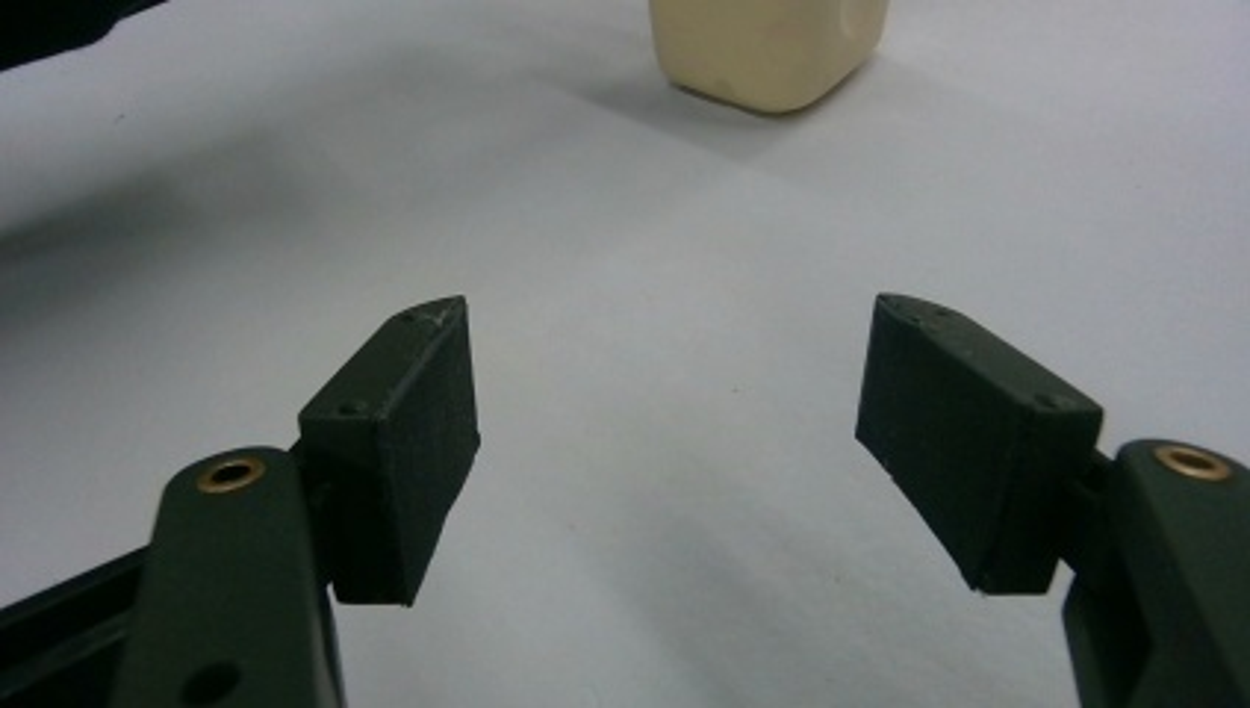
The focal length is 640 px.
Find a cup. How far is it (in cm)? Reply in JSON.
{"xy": [767, 48], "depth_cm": 24.3}
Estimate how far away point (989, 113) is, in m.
0.25
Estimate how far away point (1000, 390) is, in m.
0.07
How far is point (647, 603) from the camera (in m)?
0.15
